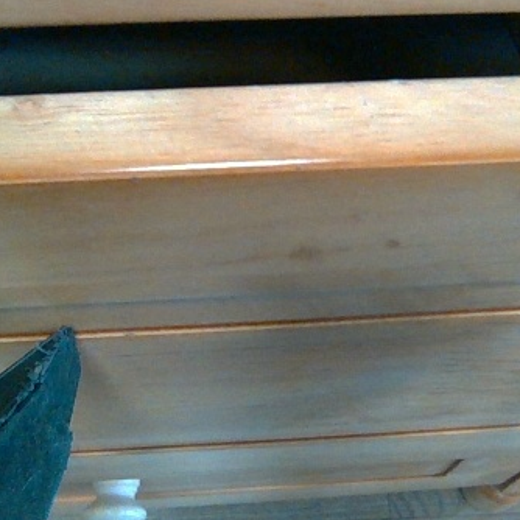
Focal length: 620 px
The camera is separated from the small round knob located at [114, 514] by two hundred thirty-three millimetres.
In image space, the end effector points at the small round knob located at [114, 514] after moving down.
The side-to-side move that centers the gripper on the small round knob located at [114, 514] is sixty-eight millimetres to the left.
